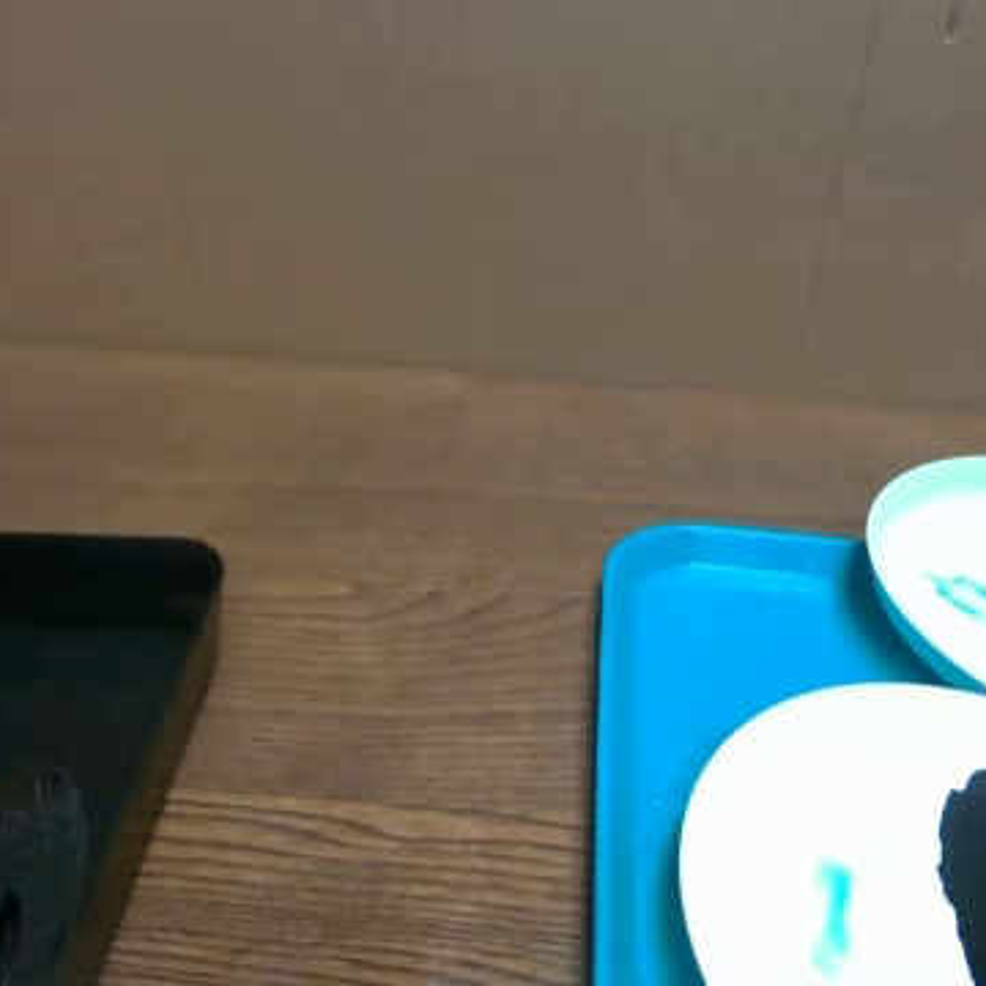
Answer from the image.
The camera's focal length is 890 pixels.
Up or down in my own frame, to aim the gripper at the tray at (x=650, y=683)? down
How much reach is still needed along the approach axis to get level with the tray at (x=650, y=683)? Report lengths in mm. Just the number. 215
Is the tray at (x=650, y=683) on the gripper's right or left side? right
